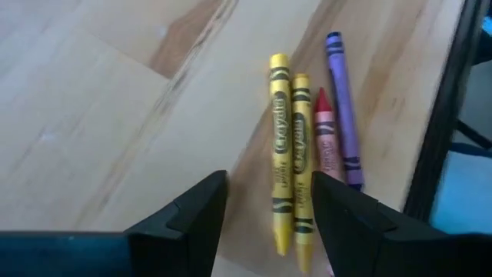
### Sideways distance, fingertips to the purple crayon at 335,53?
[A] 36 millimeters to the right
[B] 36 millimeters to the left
[A]

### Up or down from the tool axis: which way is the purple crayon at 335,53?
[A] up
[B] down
[A]

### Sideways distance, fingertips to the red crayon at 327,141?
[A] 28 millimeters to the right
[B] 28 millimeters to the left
[A]

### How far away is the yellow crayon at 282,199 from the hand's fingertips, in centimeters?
0.8 centimeters

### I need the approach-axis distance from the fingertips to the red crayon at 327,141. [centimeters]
1.5 centimeters

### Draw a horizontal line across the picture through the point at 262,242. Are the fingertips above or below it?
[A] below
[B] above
[B]

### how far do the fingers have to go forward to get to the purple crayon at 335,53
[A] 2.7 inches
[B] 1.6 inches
[B]

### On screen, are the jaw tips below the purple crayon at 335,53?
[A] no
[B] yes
[B]

